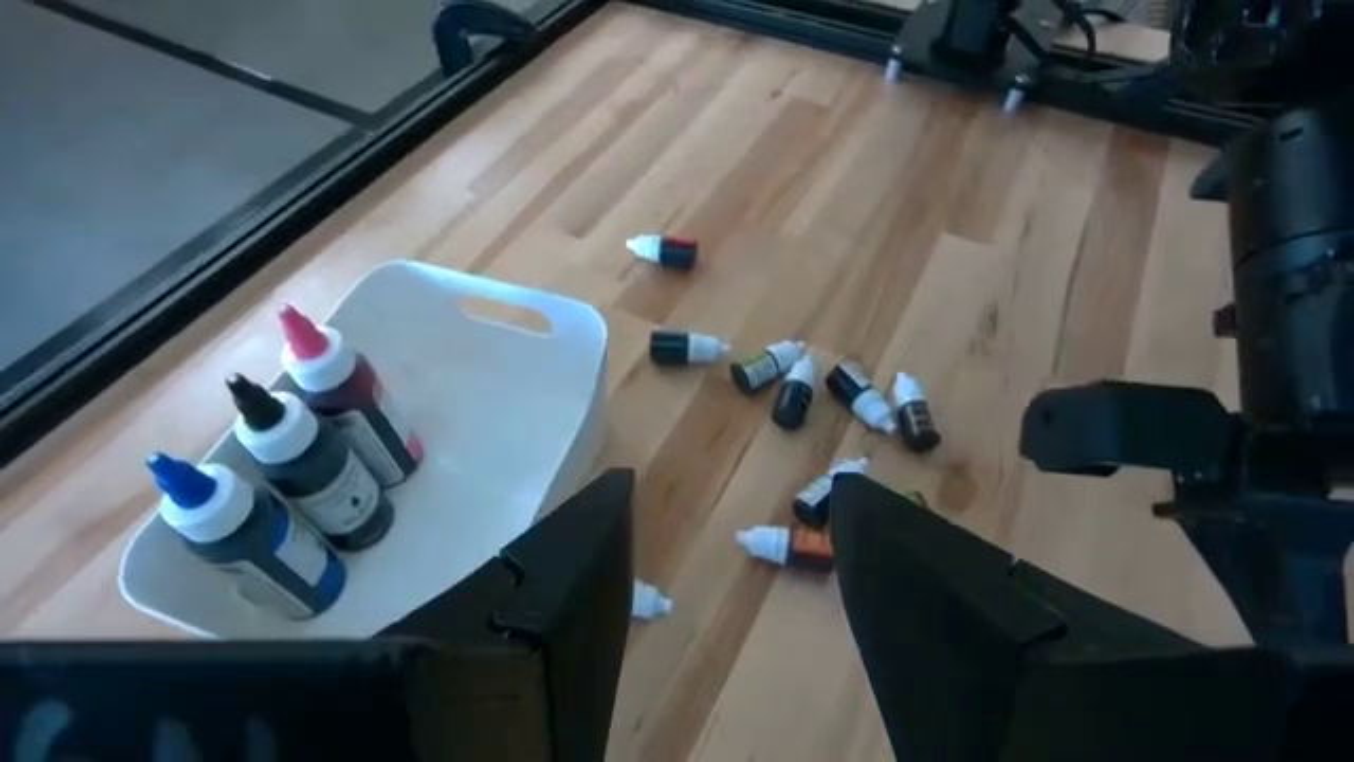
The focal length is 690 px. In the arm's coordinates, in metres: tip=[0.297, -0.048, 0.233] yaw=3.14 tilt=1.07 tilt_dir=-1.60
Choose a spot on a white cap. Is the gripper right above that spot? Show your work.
White cap: at (650, 604)
Spot straight below the gripper: below the picture
Gap right in the picture: about -0.015 m
Gap up in the picture: about 0.080 m
Picture right, in the arm's axes = (cos(yaw), sin(yaw)) = (cos(3.14), sin(3.14)) = (-1.000, 0.002)
Picture up, in the arm's axes = (-sin(yaw), cos(yaw)) = (-0.002, -1.000)
Move = gap right * picture right + gap up * picture up = -0.015 * (-1.000, 0.002) + 0.080 * (-0.002, -1.000) = (0.015, -0.080) m
New position = tip + move = (0.297, -0.048) + (0.015, -0.080) = (0.312, -0.128) m
Length of the move = sqrt(0.015^2 + (-0.080)^2) = 0.081 m
Lined up (within 0.02 m)? 0.081 >= 0.02, so no
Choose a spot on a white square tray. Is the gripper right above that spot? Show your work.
White square tray: at (496, 384)
Spot straight below the gripper: below the picture
Gap right in the picture: about -0.111 m
Gap up in the picture: about 0.212 m
Picture right, in the arm's axes = (cos(yaw), sin(yaw)) = (cos(3.14), sin(3.14)) = (-1.000, 0.002)
Picture up, in the arm's axes = (-sin(yaw), cos(yaw)) = (-0.002, -1.000)
Move = gap right * picture right + gap up * picture up = -0.111 * (-1.000, 0.002) + 0.212 * (-0.002, -1.000) = (0.111, -0.212) m
New position = tip + move = (0.297, -0.048) + (0.111, -0.212) = (0.408, -0.260) m
Length of the move = sqrt(0.111^2 + (-0.212)^2) = 0.239 m
Lined up (within 0.02 m)? 0.239 >= 0.02, so no
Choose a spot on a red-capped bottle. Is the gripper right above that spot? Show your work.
Red-capped bottle: at (335, 379)
Spot straight below the gripper: below the picture
Gap right in the picture: about -0.159 m
Gap up in the picture: about 0.146 m
Picture right, in the arm's axes = (cos(yaw), sin(yaw)) = (cos(3.14), sin(3.14)) = (-1.000, 0.002)
Picture up, in the arm's axes = (-sin(yaw), cos(yaw)) = (-0.002, -1.000)
Move = gap right * picture right + gap up * picture up = -0.159 * (-1.000, 0.002) + 0.146 * (-0.002, -1.000) = (0.159, -0.146) m
New position = tip + move = (0.297, -0.048) + (0.159, -0.146) = (0.456, -0.194) m
Length of the move = sqrt(0.159^2 + (-0.146)^2) = 0.216 m
Lined up (within 0.02 m)? 0.216 >= 0.02, so no
